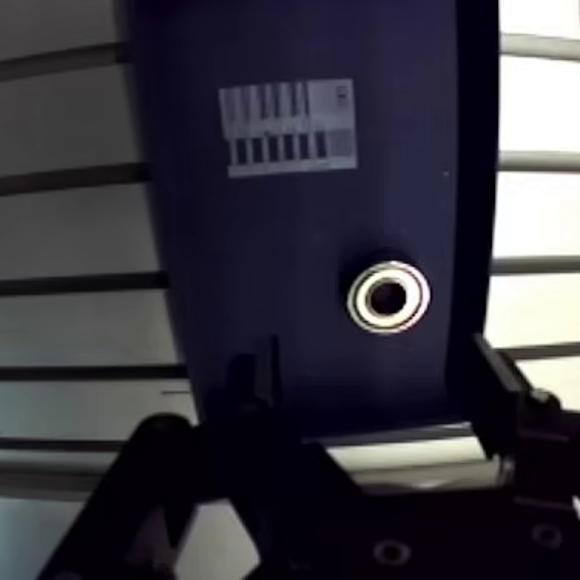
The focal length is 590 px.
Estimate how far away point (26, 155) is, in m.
0.23
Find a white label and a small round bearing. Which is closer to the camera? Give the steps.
White label: at (287, 128), depth ≈ 21.9 cm
Small round bearing: at (387, 295), depth ≈ 25.2 cm
Depths: 21.9 < 25.2
Closer to the camera: white label
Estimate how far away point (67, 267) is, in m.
0.26
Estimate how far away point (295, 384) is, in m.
0.28
